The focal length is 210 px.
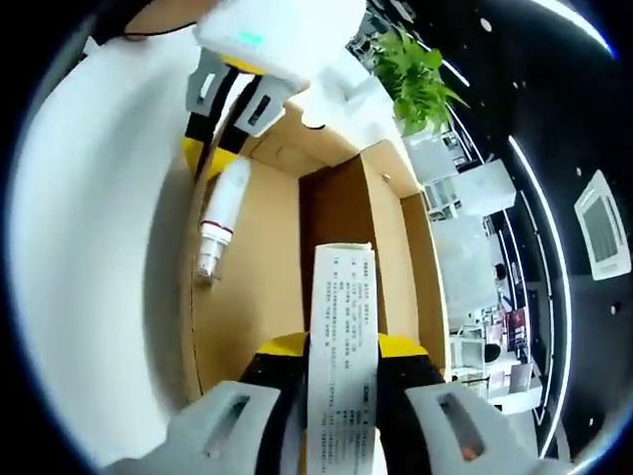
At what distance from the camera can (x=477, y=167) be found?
369.7 centimetres

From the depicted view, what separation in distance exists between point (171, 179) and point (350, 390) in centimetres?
21.0

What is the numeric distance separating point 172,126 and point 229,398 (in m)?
0.245

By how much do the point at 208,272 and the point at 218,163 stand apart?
0.093 m

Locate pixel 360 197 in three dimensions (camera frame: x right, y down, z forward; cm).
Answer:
(4.7, -4.3, 22.5)

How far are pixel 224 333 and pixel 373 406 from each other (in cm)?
14.1

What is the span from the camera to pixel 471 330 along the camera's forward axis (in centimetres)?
177.0

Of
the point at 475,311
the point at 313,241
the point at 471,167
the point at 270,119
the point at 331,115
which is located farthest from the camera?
the point at 471,167

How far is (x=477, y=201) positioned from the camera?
3.712 meters

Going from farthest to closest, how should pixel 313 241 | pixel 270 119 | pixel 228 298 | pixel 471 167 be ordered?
pixel 471 167, pixel 313 241, pixel 228 298, pixel 270 119

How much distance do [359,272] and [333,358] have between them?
0.038 metres

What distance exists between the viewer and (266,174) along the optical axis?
247 mm

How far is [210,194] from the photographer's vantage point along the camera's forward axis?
171 millimetres

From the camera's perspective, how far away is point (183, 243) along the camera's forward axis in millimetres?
157

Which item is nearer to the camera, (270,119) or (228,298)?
(270,119)

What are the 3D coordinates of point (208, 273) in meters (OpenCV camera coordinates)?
(-0.083, 0.027, 0.145)

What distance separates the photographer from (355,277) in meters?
0.088

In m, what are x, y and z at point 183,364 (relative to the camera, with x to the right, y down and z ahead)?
(-0.108, 0.098, 0.120)

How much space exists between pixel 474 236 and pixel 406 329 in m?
0.875

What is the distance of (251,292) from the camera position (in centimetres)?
19.1

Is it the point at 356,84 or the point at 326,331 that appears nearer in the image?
the point at 326,331

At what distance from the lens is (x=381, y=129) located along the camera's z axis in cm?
74.7
